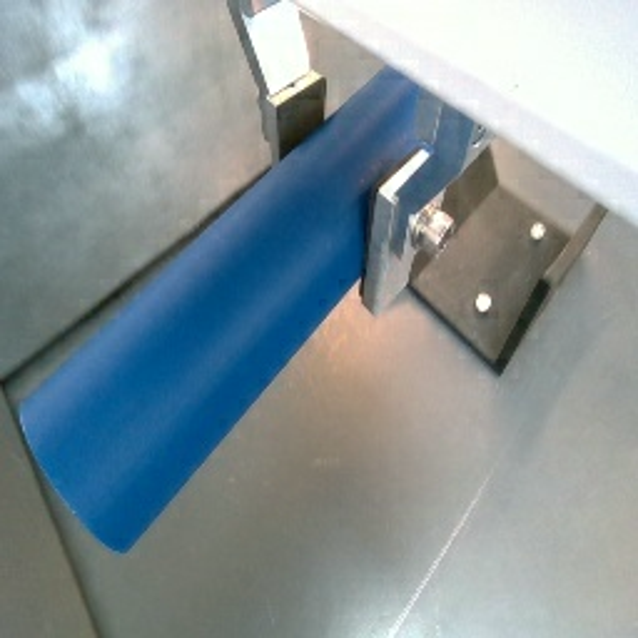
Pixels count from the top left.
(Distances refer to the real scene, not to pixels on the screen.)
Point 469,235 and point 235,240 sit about 24.4 cm from each other.
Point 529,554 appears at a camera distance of 21.4 cm.
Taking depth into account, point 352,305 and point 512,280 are 11.9 cm apart.
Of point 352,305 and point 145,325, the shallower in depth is point 145,325.
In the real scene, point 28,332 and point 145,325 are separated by 22.3 cm, point to point.
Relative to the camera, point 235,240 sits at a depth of 11.5 cm.
